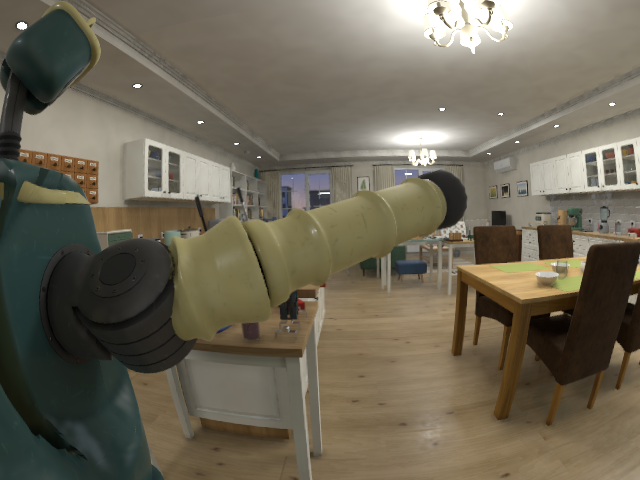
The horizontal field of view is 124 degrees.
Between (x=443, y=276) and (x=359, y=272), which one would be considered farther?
(x=359, y=272)

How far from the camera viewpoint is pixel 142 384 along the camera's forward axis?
178.1 centimetres

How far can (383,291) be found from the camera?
437.0 centimetres

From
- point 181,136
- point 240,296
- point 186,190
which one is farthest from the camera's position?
point 181,136

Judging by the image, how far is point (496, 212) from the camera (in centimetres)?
635.6

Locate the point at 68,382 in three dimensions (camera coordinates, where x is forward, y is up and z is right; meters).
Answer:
(0.230, -0.168, -0.297)

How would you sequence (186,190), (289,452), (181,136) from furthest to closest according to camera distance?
(181,136) > (186,190) > (289,452)

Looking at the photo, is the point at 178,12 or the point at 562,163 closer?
the point at 178,12

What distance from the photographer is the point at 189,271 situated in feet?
0.892

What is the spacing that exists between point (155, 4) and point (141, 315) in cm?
215.6

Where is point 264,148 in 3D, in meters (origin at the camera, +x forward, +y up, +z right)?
(5.669, 1.836, -1.114)

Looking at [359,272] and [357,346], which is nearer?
[357,346]

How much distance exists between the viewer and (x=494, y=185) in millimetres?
6730

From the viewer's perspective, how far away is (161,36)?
5.541 feet

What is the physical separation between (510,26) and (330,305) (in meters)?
3.561

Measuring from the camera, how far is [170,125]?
11.332ft

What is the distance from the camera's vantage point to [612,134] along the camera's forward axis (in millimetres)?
2531

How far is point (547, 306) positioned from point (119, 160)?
3788mm

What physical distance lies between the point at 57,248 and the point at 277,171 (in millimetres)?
7629

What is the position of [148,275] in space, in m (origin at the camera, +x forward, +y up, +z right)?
(0.253, -0.035, -0.167)

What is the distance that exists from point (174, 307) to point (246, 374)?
1.186m

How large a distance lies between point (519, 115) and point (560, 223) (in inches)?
75.93

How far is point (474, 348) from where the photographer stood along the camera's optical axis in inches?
87.82
